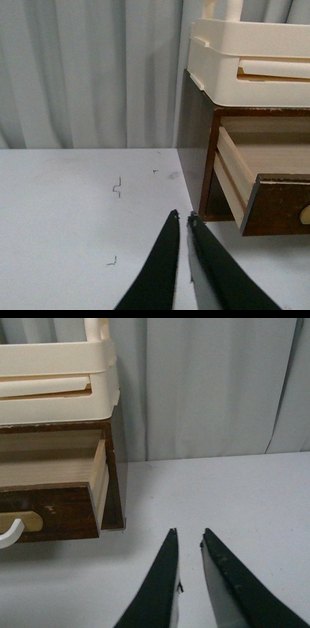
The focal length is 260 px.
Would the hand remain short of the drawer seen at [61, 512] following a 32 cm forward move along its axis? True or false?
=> False.
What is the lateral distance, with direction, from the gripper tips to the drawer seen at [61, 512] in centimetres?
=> Maybe 11.6 cm left.
